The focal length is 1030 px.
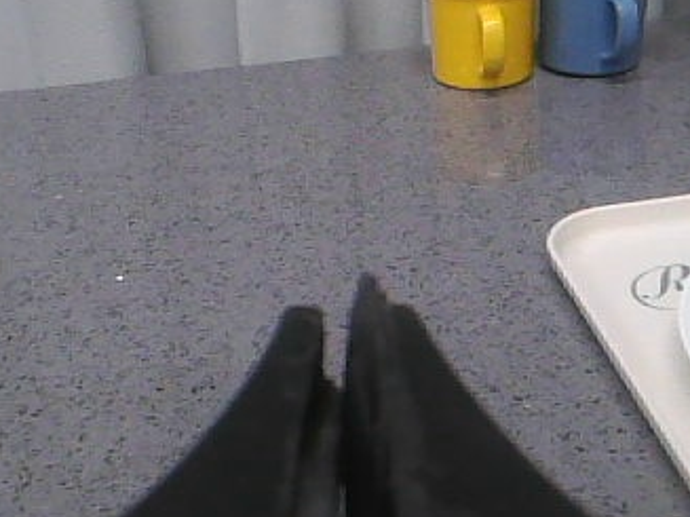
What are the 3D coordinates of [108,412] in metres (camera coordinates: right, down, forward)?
(-0.089, 0.057, 0.401)

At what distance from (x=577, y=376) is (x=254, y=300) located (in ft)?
0.477

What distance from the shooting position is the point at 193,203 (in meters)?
0.551

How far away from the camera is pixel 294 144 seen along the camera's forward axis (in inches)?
24.07

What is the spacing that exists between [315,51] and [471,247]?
30.4cm

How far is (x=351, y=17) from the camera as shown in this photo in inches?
29.42

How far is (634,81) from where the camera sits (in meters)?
0.660

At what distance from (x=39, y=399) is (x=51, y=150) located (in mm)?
253

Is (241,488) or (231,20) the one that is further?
(231,20)

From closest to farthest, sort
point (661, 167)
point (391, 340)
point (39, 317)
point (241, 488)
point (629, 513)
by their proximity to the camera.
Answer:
point (241, 488) < point (391, 340) < point (629, 513) < point (39, 317) < point (661, 167)

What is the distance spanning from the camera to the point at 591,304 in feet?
1.431

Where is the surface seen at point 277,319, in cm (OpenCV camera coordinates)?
(-2.9, 2.6, 44.7)

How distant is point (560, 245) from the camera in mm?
468

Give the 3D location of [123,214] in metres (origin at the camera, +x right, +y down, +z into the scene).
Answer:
(-0.117, -0.023, 0.547)

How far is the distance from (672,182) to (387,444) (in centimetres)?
47.4

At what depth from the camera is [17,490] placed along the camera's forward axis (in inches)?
14.50

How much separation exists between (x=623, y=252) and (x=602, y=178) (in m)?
0.083

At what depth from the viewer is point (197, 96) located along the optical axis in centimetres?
69.4

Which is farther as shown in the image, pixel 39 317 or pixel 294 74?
pixel 294 74

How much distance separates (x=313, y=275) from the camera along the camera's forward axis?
47.7 cm

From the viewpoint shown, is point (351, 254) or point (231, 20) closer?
point (351, 254)

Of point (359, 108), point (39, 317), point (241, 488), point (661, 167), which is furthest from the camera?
point (359, 108)

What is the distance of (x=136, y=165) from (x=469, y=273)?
0.751ft
